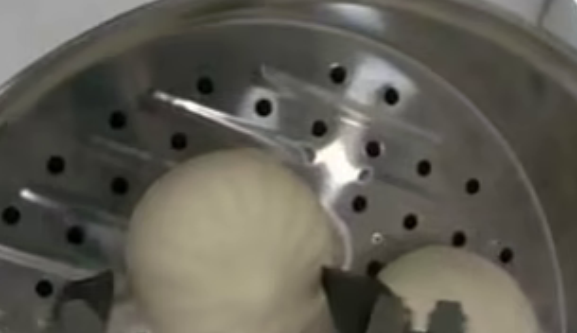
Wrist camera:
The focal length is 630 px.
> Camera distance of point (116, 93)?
Roughly 223 mm
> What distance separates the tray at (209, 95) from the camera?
Roughly 236 mm
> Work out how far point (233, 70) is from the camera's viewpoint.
Roughly 238 mm
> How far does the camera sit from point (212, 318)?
Roughly 228 mm
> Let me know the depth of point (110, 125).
Roughly 227 mm
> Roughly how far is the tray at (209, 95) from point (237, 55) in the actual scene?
Roughly 19 mm
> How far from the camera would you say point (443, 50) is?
Roughly 249 mm
